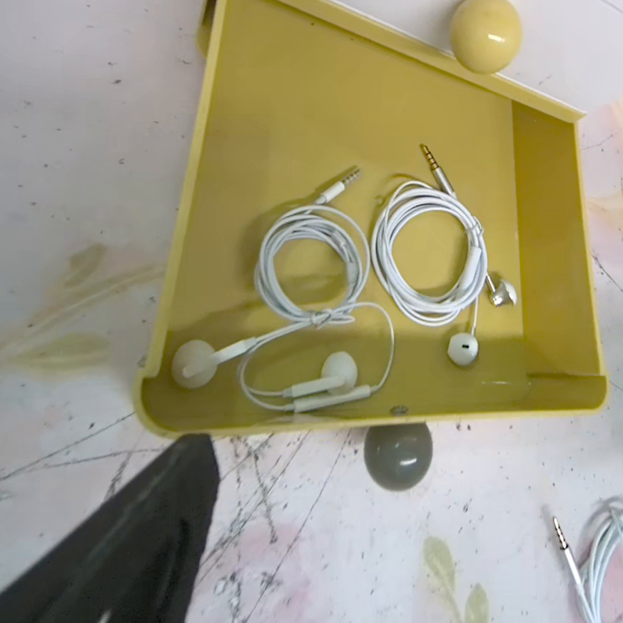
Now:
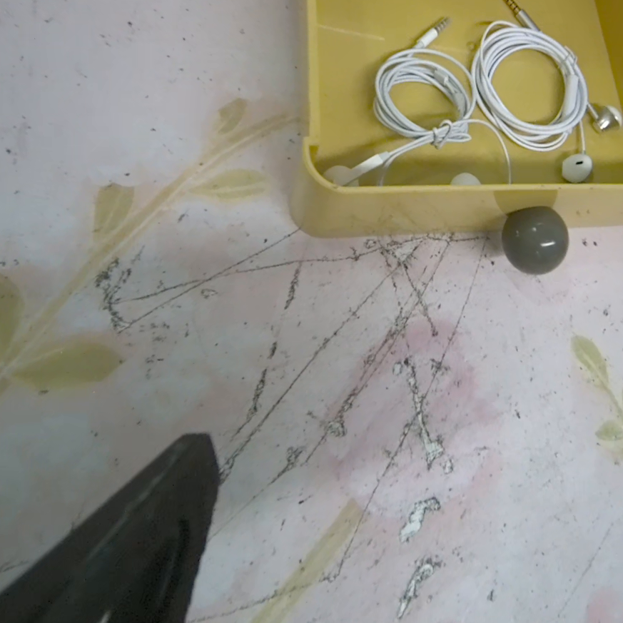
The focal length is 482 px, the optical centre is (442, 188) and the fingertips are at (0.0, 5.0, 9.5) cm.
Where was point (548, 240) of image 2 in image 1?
[409, 457]
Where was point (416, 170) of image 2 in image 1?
[286, 344]
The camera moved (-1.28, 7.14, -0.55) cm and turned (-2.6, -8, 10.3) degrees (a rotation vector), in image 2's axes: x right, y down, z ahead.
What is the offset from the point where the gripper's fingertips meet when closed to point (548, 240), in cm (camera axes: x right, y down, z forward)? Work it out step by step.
Match in image 1: (409, 457)
Lens distortion: small
Corrected for the turn = (409, 457) rotated by (2.6, 8, -10.3) degrees = (522, 426)
Parallax in y = 426 − 240 = 186 px
Pixels from centre = 426 − 188 = 238 px
Depth = (focal length × move down − pixels from centre × move ahead) ÷ parallax = (482 × 7.14 − 238 × (-0.55)) ÷ 186 = (3441.48 − (-130.9)) ÷ 186 = 3572.38 ÷ 186 = 19.2 cm
Right of the camera ≈ 4.2 cm
Down from the camera ≈ 1.9 cm
From the fingertips = (right, down, depth) − fingertips = (4.2, 1.9, 19.2) − (0.0, 5.0, 9.5) = (4.2, -3.1, 9.7) cm
Is that point where the fingertips would close? no
